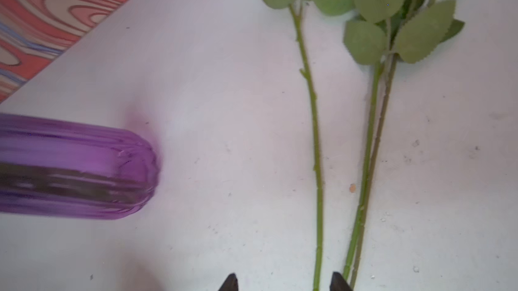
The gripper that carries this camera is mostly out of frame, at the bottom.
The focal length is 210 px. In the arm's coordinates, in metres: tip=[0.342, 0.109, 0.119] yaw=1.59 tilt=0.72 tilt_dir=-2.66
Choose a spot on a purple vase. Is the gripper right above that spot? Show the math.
Purple vase: pixel (74, 169)
Going straight down, the gripper lands at: (318, 243)
Error right in the picture ≈ -0.215 m
Error up in the picture ≈ 0.065 m
Picture right, in the arm's axes = (cos(yaw), sin(yaw)) = (cos(1.59), sin(1.59)) = (-0.019, 1.000)
Picture up, in the arm's axes = (-sin(yaw), cos(yaw)) = (-1.000, -0.019)
Move = error right × picture right + error up × picture up = -0.215 × (-0.019, 1.000) + 0.065 × (-1.000, -0.019) = (-0.061, -0.216) m
New position = tip + move = (0.342, 0.109) + (-0.061, -0.216) = (0.281, -0.107) m
Length of the move = √((-0.061)² + (-0.216)²) = 0.224 m
Lined up (within 0.02 m)? 0.224 ≥ 0.02, so no
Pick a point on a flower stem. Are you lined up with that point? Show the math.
Flower stem: pixel (297, 17)
Going straight down, the gripper lands at: (318, 243)
Error right in the picture ≈ -0.014 m
Error up in the picture ≈ 0.223 m
Picture right, in the arm's axes = (cos(yaw), sin(yaw)) = (cos(1.59), sin(1.59)) = (-0.019, 1.000)
Picture up, in the arm's axes = (-sin(yaw), cos(yaw)) = (-1.000, -0.019)
Move = error right × picture right + error up × picture up = -0.014 × (-0.019, 1.000) + 0.223 × (-1.000, -0.019) = (-0.223, -0.018) m
New position = tip + move = (0.342, 0.109) + (-0.223, -0.018) = (0.119, 0.091) m
Length of the move = √((-0.223)² + (-0.018)²) = 0.224 m
Lined up (within 0.02 m)? 0.224 ≥ 0.02, so no
